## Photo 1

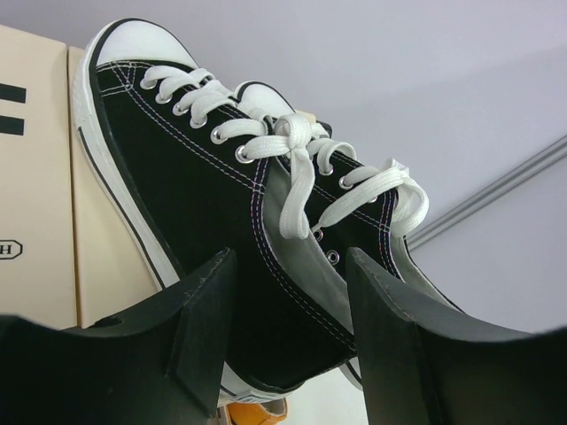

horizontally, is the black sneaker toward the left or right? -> left
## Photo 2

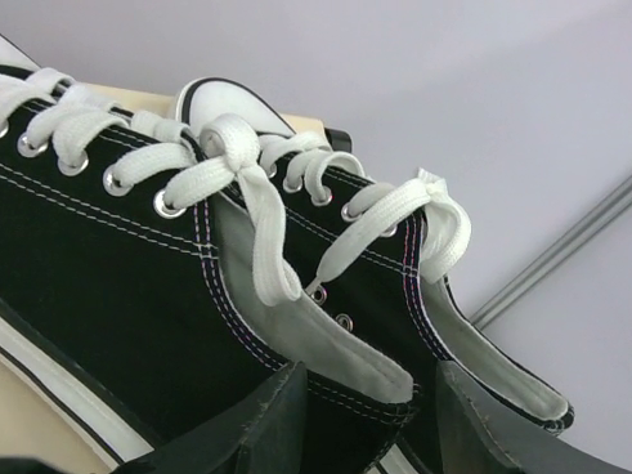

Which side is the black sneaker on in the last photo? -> left
